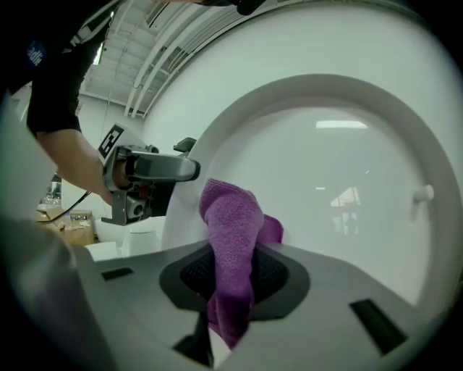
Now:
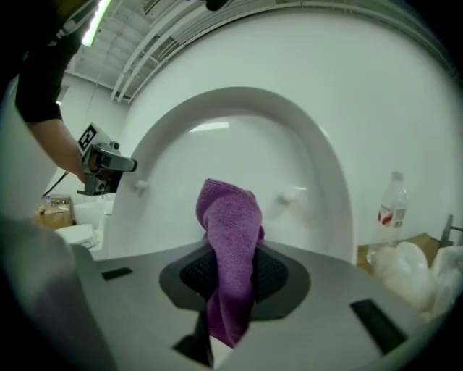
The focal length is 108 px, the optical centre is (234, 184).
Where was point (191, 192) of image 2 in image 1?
[320, 214]
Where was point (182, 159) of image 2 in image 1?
[291, 165]
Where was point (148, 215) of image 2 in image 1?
hidden
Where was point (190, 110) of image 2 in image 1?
[280, 97]
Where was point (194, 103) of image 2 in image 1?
[287, 89]
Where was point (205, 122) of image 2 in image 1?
[310, 114]
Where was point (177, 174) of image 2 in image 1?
[287, 189]
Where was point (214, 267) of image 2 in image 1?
on the gripper
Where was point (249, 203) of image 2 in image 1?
on the gripper
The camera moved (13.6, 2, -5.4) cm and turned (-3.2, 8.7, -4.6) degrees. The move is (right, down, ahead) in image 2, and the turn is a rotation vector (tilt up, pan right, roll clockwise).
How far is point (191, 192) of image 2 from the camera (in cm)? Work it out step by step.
Same point in image 1: (320, 214)
Lens distortion: too large to triangulate
Estimated depth ≈ 15.9 cm
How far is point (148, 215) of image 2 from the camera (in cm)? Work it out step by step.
Same point in image 1: hidden, so can't triangulate
Estimated depth ≈ 17.9 cm
